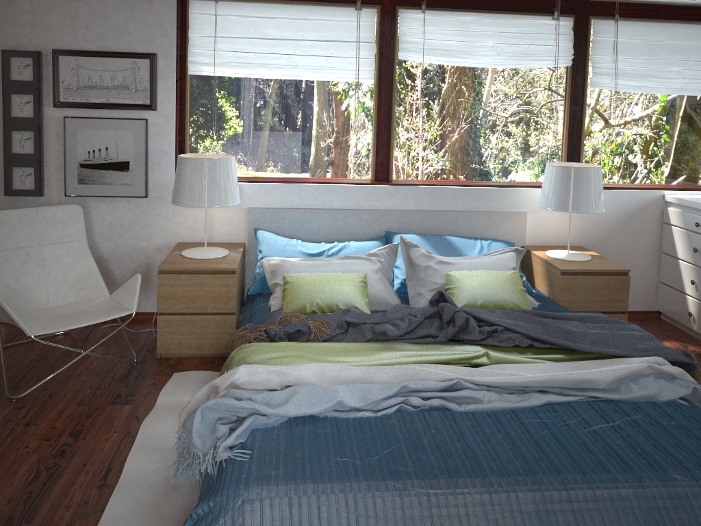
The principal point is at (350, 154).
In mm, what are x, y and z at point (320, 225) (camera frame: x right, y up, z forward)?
(-195, -466, 3919)

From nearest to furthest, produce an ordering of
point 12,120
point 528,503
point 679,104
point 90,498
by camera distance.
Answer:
1. point 528,503
2. point 90,498
3. point 12,120
4. point 679,104

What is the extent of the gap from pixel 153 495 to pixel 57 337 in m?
1.79

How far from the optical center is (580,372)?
234 centimetres

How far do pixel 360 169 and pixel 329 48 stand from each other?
33.2 inches

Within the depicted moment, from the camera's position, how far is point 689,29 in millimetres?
4227

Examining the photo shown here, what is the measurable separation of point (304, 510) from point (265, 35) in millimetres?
2903

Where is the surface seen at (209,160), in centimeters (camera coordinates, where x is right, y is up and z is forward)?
(-80, -3, 338)

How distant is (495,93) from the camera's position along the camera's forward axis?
4.15 meters

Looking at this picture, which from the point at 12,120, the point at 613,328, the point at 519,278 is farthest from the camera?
the point at 12,120

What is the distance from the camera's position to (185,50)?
12.8 ft

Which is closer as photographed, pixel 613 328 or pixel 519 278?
pixel 613 328

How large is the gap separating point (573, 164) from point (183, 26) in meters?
2.71

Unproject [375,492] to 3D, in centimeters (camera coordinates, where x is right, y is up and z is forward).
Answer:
(7, -98, 174)

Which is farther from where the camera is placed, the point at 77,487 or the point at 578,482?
the point at 77,487

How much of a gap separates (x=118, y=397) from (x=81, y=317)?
1.56ft

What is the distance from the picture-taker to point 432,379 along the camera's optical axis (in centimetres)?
231

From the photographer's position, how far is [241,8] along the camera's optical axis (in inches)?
154

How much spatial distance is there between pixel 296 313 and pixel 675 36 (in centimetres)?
327

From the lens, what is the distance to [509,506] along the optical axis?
1.74 metres

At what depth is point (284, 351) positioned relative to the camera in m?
2.47

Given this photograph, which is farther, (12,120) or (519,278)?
(12,120)

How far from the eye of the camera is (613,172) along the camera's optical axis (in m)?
4.28
